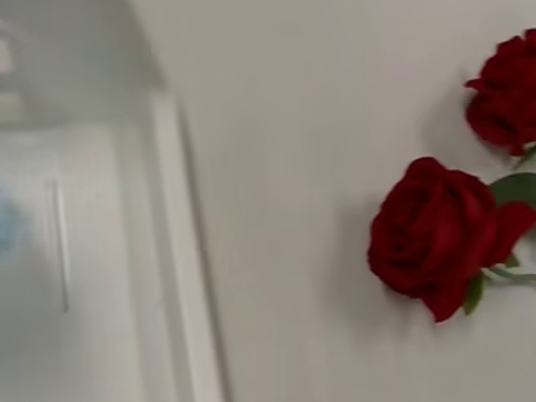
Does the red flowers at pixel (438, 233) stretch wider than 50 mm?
yes

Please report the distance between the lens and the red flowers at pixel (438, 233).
~320 mm

